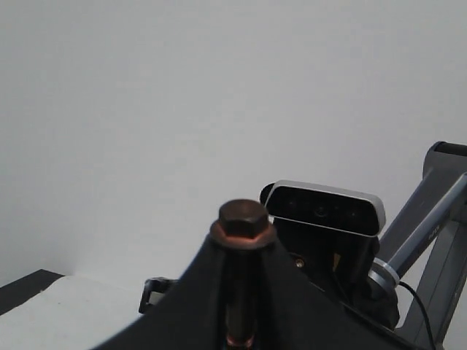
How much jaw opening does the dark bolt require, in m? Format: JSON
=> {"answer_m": 0.013}
